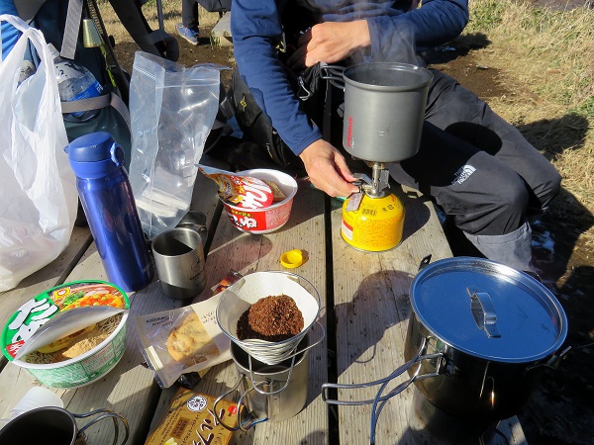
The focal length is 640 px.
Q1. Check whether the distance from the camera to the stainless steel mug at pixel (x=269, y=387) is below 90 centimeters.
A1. yes

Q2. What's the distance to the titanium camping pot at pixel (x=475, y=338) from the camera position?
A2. about 67.3 centimeters

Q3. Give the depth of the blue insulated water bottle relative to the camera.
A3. about 85.5 centimeters

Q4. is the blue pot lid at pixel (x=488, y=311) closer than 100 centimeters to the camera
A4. yes

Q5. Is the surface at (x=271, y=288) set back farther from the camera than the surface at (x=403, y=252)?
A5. no

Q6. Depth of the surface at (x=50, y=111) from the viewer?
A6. about 93.4 centimeters

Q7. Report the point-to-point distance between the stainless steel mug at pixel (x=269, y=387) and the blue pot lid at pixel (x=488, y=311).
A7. about 25.0 centimeters

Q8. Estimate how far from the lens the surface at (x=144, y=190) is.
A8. about 105.1 centimeters

